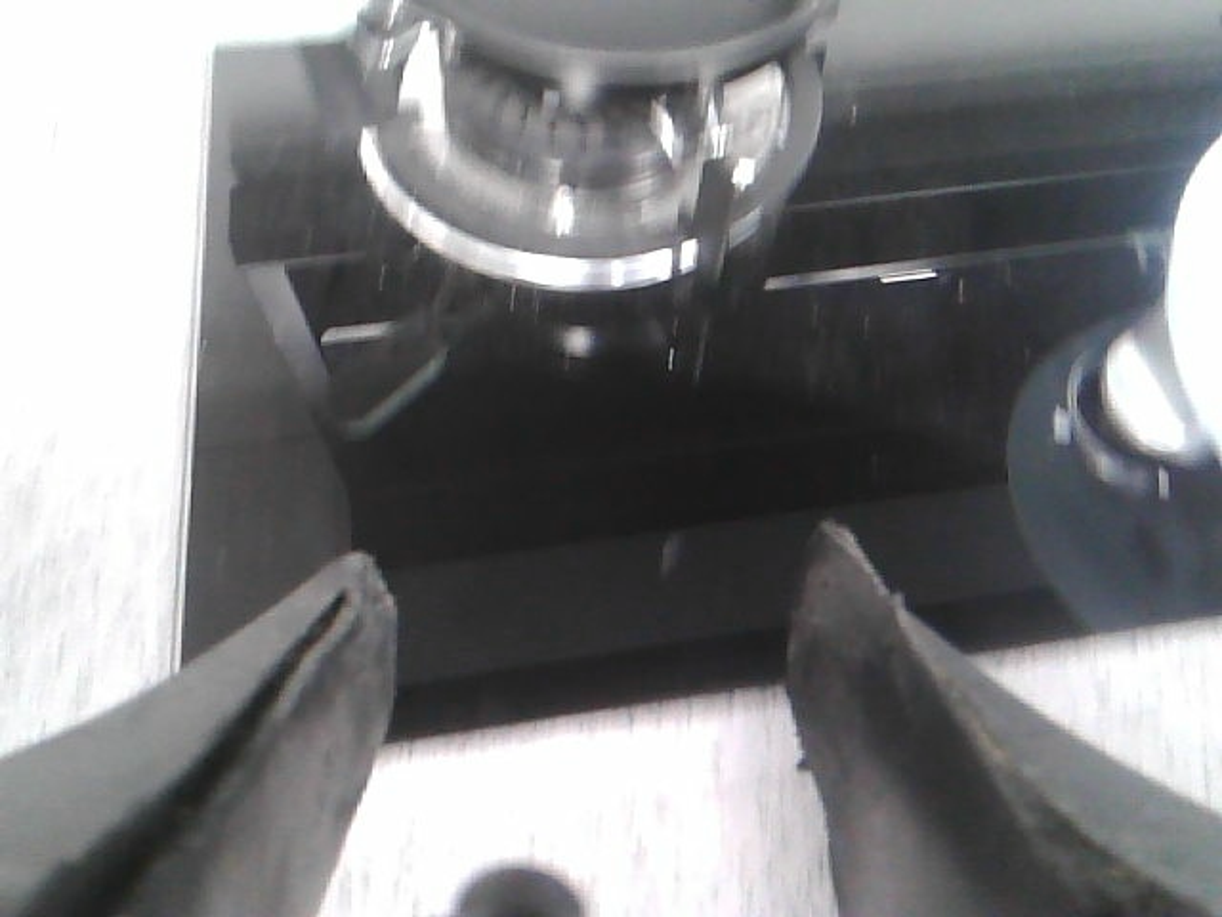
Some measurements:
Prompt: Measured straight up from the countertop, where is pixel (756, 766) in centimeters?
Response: 0.0

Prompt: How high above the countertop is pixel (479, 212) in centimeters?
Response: 1.6

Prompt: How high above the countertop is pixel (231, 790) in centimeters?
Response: 19.8

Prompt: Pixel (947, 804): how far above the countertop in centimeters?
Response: 19.3

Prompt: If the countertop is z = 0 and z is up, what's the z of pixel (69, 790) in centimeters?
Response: 20.9

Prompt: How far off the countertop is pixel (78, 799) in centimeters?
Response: 20.9

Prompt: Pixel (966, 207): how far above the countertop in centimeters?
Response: 0.0

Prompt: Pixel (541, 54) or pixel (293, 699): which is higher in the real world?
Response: pixel (293, 699)

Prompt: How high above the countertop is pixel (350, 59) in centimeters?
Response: 5.3

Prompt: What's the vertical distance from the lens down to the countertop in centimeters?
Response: 27.6

